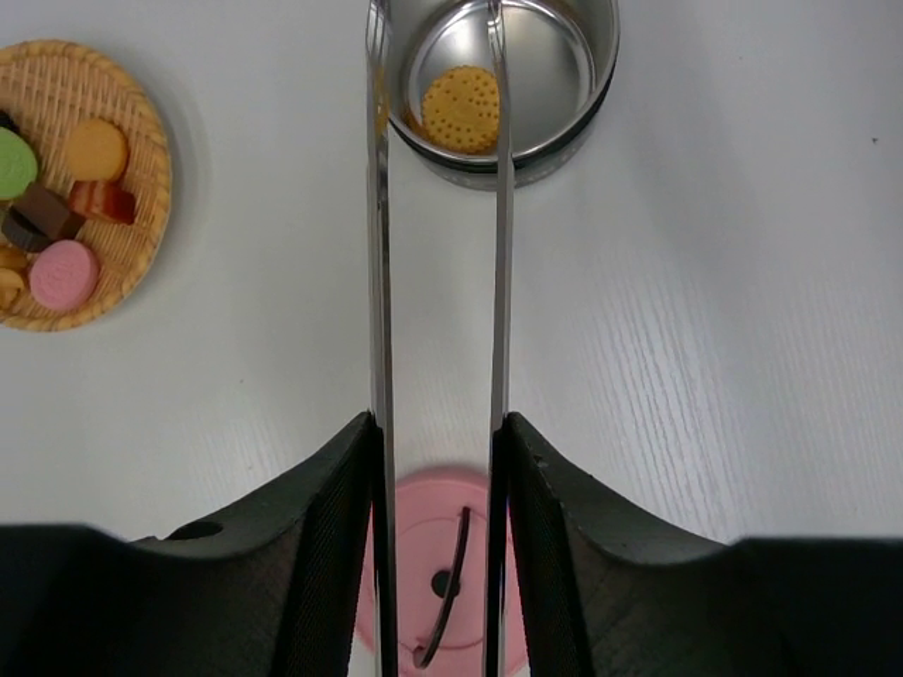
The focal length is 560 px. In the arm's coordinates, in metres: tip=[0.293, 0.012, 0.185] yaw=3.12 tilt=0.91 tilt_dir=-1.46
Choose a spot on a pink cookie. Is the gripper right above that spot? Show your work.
Pink cookie: at (64, 274)
Spot straight below the gripper: (488, 386)
Gap right in the picture ≈ -0.256 m
Gap up in the picture ≈ 0.065 m
Picture right, in the arm's axes = (cos(yaw), sin(yaw)) = (cos(3.12), sin(3.12)) = (-1.000, 0.022)
Picture up, in the arm's axes = (-sin(yaw), cos(yaw)) = (-0.022, -1.000)
Move = gap right × picture right + gap up × picture up = -0.256 × (-1.000, 0.022) + 0.065 × (-0.022, -1.000) = (0.255, -0.071) m
Goal = tip + move = (0.293, 0.012) + (0.255, -0.071) = (0.548, -0.059) m
Length of the move = √(0.255² + (-0.071)²) = 0.265 m
Lined up (within 0.02 m)? 0.265 ≥ 0.02, so no
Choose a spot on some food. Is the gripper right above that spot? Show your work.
Food: at (459, 106)
Spot straight below the gripper: (488, 386)
Gap right in the picture ≈ -0.015 m
Gap up in the picture ≈ 0.154 m
Picture right, in the arm's axes = (cos(yaw), sin(yaw)) = (cos(3.12), sin(3.12)) = (-1.000, 0.022)
Picture up, in the arm's axes = (-sin(yaw), cos(yaw)) = (-0.022, -1.000)
Move = gap right × picture right + gap up × picture up = -0.015 × (-1.000, 0.022) + 0.154 × (-0.022, -1.000) = (0.012, -0.154) m
Goal = tip + move = (0.293, 0.012) + (0.012, -0.154) = (0.305, -0.142) m
Length of the move = √(0.012² + (-0.154)²) = 0.154 m
Lined up (within 0.02 m)? 0.154 ≥ 0.02, so no
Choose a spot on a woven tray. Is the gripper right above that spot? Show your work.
Woven tray: at (58, 83)
Spot straight below the gripper: (488, 386)
Gap right in the picture ≈ -0.265 m
Gap up in the picture ≈ 0.183 m
Picture right, in the arm's axes = (cos(yaw), sin(yaw)) = (cos(3.12), sin(3.12)) = (-1.000, 0.022)
Picture up, in the arm's axes = (-sin(yaw), cos(yaw)) = (-0.022, -1.000)
Move = gap right × picture right + gap up × picture up = -0.265 × (-1.000, 0.022) + 0.183 × (-0.022, -1.000) = (0.261, -0.189) m
Goal = tip + move = (0.293, 0.012) + (0.261, -0.189) = (0.554, -0.177) m
Length of the move = √(0.261² + (-0.189)²) = 0.322 m
Lined up (within 0.02 m)? 0.322 ≥ 0.02, so no
